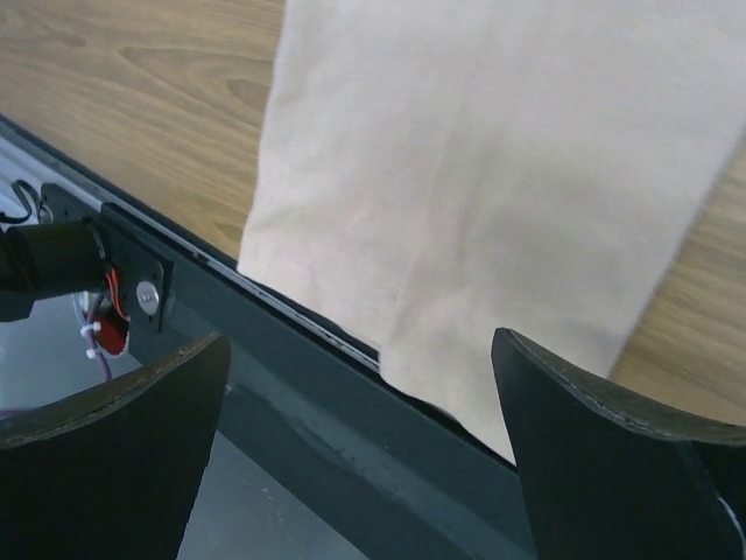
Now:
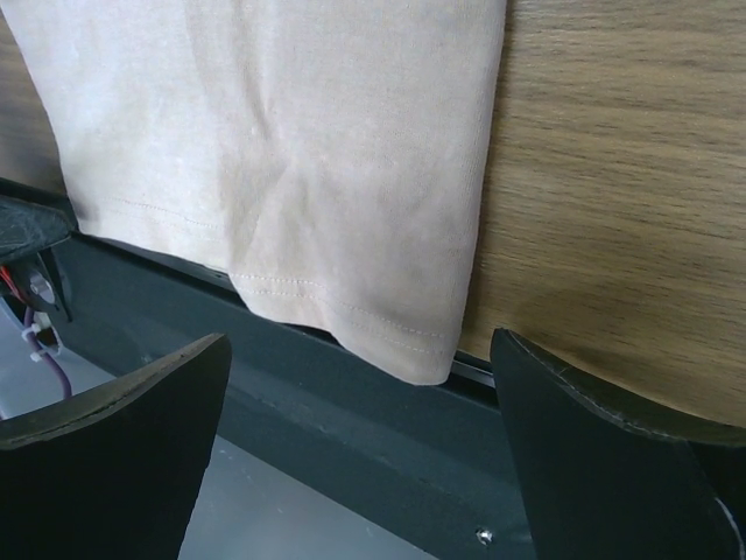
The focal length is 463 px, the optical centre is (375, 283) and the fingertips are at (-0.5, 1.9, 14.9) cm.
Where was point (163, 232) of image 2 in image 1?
[322, 295]
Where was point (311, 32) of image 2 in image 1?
[529, 213]
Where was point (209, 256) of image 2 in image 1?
[362, 327]
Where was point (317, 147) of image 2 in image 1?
[498, 283]
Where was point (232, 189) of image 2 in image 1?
[416, 287]
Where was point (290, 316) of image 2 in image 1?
[419, 392]
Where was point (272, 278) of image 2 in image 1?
[418, 360]
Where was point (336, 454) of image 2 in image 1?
[396, 517]
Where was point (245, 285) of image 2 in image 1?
[391, 359]
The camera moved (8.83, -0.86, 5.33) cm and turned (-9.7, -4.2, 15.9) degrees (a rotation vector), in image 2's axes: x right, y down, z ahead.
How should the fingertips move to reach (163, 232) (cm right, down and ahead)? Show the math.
Match in image 1: (322, 295)
Lens distortion: small
With the camera's turn undone = (322, 295) rotated by (9.7, 4.2, -15.9) degrees = (350, 227)
Parallax in x = 350 - 163 = 187 px
Pixels from centre = 350 - 375 = -25 px
Depth = (focal length · move right - pixels from centre · move ahead) / parallax = (463 · 8.83 - (-25) · 5.33) / 187 = (4088.29 - (-133.25)) / 187 = 4221.54 / 187 = 22.6 cm
Right of the camera = (x - centre x) · depth / focal length = (163 - 375) · 22.6 / 463 = -10.3 cm
Down from the camera = (y - centre y) · depth / focal length = (232 - 283) · 22.6 / 463 = -2.5 cm
From the fingertips = (right, down, depth) - fingertips = (-10.3, -2.5, 22.6) - (-0.5, 1.9, 14.9) = (-9.8, -4.4, 7.7) cm
Would the fingertips close on that exact spot? no
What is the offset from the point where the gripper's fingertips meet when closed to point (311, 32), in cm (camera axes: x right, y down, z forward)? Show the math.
Match in image 1: (529, 213)
Lens distortion: small
With the camera's turn undone = (529, 213) rotated by (9.7, 4.2, -15.9) degrees = (537, 79)
Parallax in x = 537 - 311 = 226 px
Pixels from centre = 537 - 375 = 162 px
Depth = (focal length · move right - pixels from centre · move ahead) / parallax = (463 · 8.83 - 162 · 5.33) / 226 = (4088.29 - 863.46) / 226 = 3224.83 / 226 = 14.3 cm
Right of the camera = (x - centre x) · depth / focal length = (311 - 375) · 14.3 / 463 = -2.0 cm
Down from the camera = (y - centre y) · depth / focal length = (32 - 283) · 14.3 / 463 = -7.8 cm
From the fingertips = (right, down, depth) - fingertips = (-2.0, -7.8, 14.3) - (-0.5, 1.9, 14.9) = (-1.5, -9.7, -0.6) cm
Would the fingertips close on that exact spot? no
